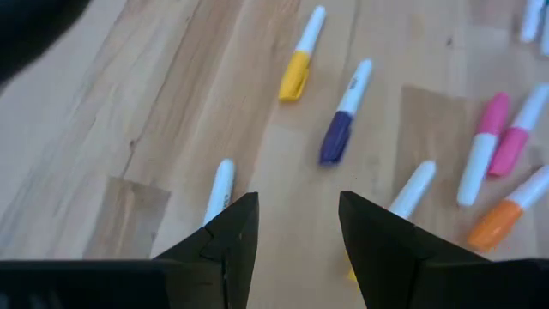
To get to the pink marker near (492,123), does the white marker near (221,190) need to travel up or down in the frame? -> Up
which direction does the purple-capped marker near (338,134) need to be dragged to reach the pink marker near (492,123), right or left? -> Right
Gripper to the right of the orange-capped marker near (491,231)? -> No
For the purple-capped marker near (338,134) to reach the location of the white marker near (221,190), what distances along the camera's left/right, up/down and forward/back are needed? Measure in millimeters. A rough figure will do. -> Left: 70 mm; down: 33 mm; back: 15 mm
